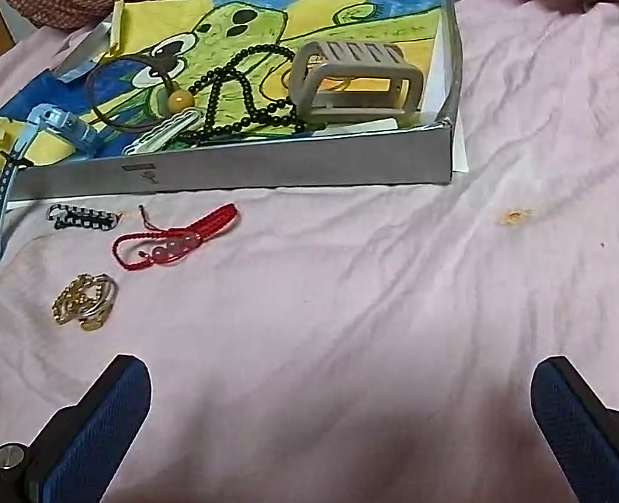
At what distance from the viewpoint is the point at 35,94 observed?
337 mm

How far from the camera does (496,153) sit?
0.666 ft

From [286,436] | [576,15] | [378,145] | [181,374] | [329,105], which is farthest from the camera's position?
[576,15]

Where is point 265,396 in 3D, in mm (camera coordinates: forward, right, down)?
(155, -16, 51)

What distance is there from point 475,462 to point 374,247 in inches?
3.81

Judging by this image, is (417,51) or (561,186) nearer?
(561,186)

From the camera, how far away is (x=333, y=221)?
0.669ft

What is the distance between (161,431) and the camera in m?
0.154

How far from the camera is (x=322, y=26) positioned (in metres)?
0.328

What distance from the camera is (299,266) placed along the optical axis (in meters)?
0.191

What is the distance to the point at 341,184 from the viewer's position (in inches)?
8.56

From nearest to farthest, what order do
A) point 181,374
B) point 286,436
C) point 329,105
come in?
point 286,436 → point 181,374 → point 329,105

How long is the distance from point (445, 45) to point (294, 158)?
0.147m

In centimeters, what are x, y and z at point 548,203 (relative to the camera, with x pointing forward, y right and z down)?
(17.4, 10.2, -2.0)

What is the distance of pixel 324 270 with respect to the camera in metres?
0.186

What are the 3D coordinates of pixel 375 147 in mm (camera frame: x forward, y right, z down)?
(193, 28, -45)

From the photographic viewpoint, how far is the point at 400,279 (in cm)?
17.2

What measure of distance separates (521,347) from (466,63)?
0.648ft

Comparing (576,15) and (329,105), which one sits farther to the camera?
(576,15)

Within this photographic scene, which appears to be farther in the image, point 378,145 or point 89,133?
point 89,133

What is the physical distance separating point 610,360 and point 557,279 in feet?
0.125

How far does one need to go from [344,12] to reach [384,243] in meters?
0.244

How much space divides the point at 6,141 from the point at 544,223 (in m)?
0.385
